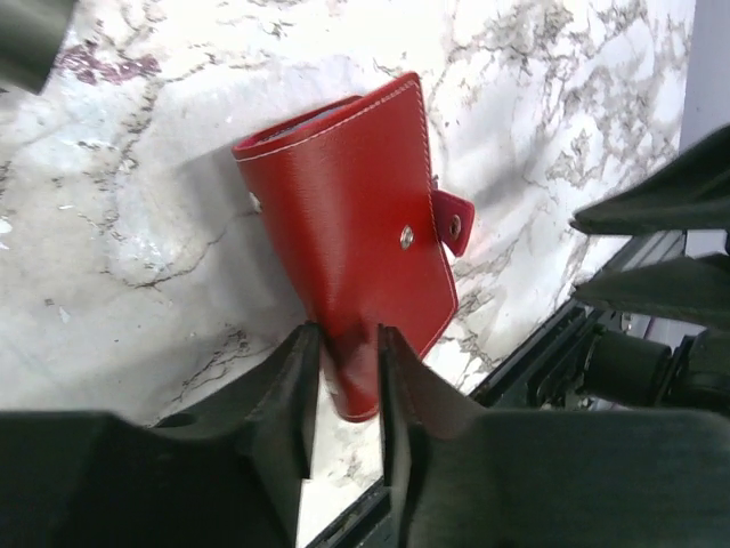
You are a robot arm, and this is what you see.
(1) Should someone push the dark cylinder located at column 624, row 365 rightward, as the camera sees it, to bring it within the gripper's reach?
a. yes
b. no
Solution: b
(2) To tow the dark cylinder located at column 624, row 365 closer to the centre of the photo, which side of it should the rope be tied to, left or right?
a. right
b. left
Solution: b
